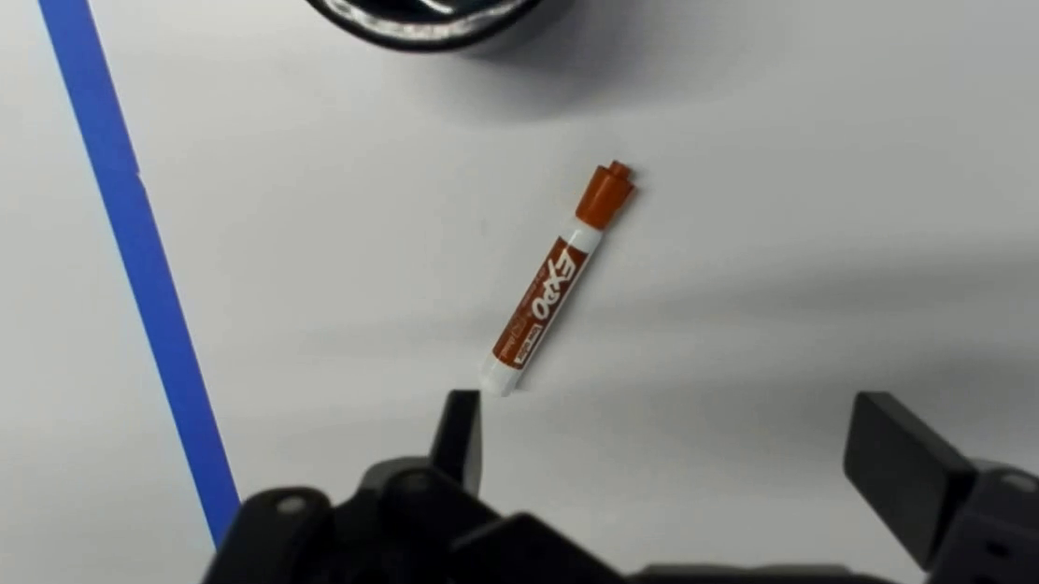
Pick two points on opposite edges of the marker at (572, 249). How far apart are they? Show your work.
True size ~ 12.5 cm
Endpoints: (487, 392), (623, 165)
Size in the image = sqrt((623 - 487)**2 + (392 - 165)**2) = 265 px
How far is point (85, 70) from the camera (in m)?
0.312
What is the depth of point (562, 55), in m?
0.287
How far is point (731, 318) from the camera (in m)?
0.319
